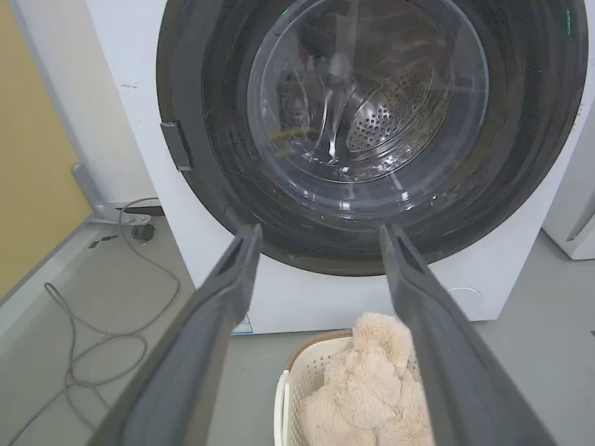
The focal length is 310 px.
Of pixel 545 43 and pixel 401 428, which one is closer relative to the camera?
pixel 545 43

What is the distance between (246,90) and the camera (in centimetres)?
38.3

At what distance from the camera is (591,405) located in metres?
0.48

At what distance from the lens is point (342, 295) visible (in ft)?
1.90

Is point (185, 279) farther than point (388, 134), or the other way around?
point (185, 279)

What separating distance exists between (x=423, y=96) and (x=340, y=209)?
20.4 cm

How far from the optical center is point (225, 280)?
0.08 metres

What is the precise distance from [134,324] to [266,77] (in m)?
0.68

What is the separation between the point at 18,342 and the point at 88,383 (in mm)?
274

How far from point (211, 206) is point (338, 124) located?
0.21 meters

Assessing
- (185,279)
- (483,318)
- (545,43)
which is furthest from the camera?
(185,279)

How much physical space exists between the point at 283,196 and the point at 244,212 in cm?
6.2

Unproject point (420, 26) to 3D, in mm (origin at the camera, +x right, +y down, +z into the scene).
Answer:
(145, -235, 337)

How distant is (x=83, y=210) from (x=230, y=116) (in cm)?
87.0

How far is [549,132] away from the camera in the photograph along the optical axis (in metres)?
0.33

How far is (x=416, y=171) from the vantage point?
455 millimetres

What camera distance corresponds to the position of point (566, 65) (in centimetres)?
28.5

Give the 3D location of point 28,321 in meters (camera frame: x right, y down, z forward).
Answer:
(-0.702, 0.257, 0.828)

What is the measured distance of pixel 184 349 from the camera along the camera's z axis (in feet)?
0.22

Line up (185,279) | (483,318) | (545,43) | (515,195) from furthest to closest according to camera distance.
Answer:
(185,279) > (483,318) > (515,195) > (545,43)

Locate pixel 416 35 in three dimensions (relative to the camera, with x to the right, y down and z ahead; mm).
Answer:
(144, -229, 347)

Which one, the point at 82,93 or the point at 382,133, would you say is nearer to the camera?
the point at 382,133

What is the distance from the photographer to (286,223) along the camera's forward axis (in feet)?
1.52
